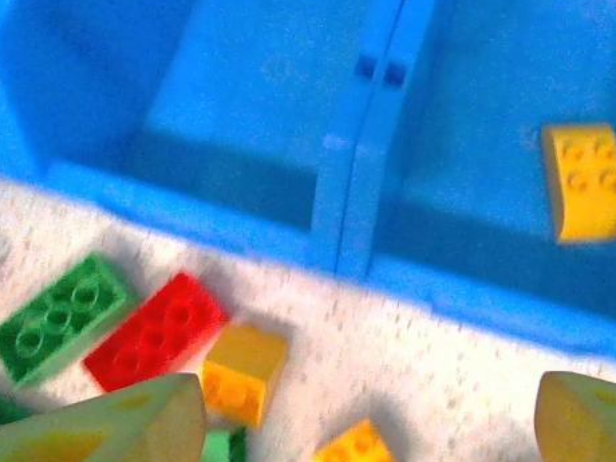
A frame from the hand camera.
To make space for a caption beside the red lego seen at (x=176, y=323), away from the green lego seen at (x=59, y=326), should the image be padded on the left or right edge? Answer: right
Suppose the robot spins its wrist half a turn around the camera's viewing axis. Would the green lego seen at (x=59, y=326) then appear left or right of the red lego seen at (x=176, y=323)? Answer: right
